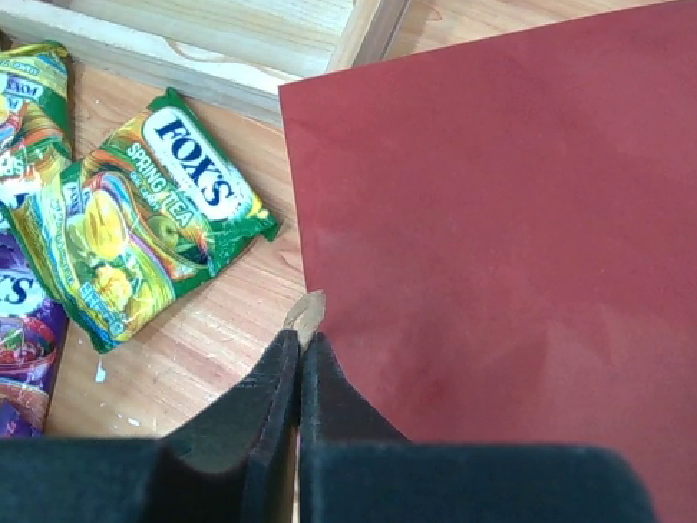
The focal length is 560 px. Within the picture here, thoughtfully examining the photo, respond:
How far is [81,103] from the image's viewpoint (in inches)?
16.72

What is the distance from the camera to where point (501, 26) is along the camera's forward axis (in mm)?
385

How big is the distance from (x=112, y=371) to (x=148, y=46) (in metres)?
0.219

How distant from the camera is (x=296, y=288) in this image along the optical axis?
0.365 m

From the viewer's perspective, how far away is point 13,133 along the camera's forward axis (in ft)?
1.295

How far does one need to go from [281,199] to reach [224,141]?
0.209ft

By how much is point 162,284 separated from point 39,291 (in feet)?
0.310

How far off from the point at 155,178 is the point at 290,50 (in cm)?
13.4

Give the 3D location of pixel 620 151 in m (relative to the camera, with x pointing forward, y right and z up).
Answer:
(0.262, 0.125, 0.051)

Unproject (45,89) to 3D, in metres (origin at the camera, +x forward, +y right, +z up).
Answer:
(0.402, -0.223, 0.127)

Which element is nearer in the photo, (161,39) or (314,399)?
(314,399)

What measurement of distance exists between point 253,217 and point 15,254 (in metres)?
0.184

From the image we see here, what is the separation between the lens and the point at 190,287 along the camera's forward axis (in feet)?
1.195

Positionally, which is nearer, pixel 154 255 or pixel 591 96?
pixel 591 96

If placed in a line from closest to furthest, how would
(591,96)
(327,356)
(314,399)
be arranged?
(314,399) → (327,356) → (591,96)

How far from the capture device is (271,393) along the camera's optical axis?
97 mm

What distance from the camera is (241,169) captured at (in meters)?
0.391

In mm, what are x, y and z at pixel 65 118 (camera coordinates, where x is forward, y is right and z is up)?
(411, -213, 108)

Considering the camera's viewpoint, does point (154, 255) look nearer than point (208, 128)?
Yes

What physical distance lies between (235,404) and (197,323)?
11.50 inches

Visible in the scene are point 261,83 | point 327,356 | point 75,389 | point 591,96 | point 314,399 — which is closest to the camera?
point 314,399

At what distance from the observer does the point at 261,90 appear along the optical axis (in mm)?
345

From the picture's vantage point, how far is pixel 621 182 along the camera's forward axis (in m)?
0.257
